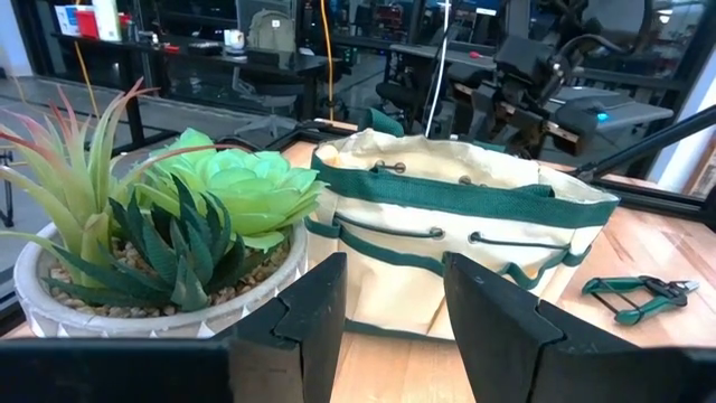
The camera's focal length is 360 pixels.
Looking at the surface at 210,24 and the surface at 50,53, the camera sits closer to the surface at 210,24.
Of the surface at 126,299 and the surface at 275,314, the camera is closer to the surface at 275,314.
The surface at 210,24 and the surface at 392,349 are 3.27 metres apart.
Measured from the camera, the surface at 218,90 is 3.12 metres away.
